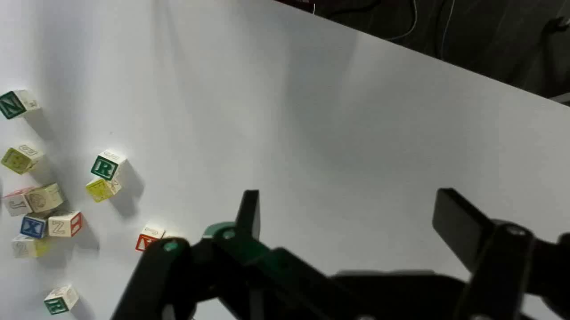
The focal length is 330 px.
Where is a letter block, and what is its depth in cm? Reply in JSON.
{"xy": [14, 200], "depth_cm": 46.1}
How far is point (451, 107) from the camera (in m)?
0.523
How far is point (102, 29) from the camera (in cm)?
44.0
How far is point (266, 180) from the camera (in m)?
0.528
